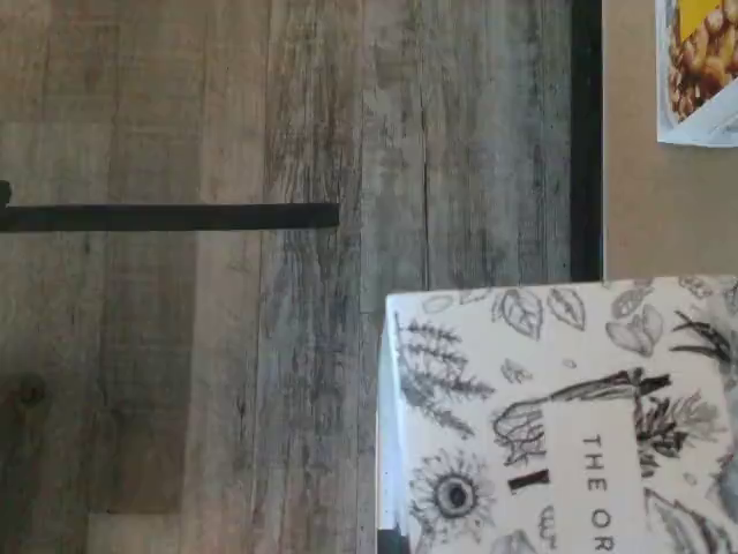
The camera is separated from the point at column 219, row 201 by 0.505 m.
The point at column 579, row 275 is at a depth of 0.496 m.
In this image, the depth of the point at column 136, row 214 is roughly 0.505 m.
